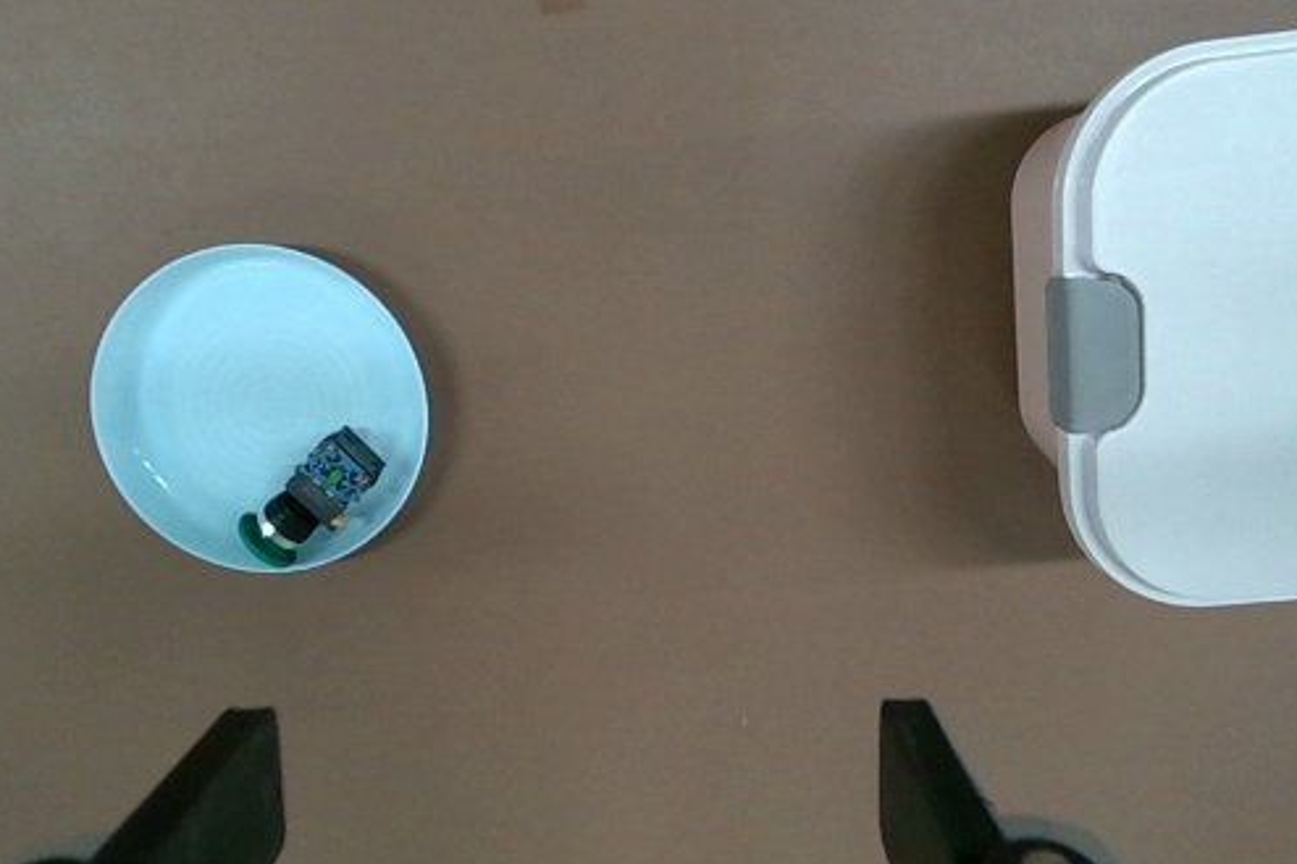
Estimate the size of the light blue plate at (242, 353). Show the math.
Real span ~ 18.3 cm
Edge pixels: (93, 408), (426, 408)
Span in the image = 426 - 93 = 333 px
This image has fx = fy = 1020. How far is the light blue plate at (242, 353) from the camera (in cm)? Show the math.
Distance = focal length * real span / span in the image = 1020 * 18.3 / 333 = 56.1 cm
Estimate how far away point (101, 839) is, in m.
0.618
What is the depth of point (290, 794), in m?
0.612
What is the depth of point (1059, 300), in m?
0.412
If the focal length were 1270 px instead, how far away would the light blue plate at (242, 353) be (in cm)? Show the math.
Distance = focal length * real span / span in the image = 1270 * 18.3 / 333 = 69.8 cm
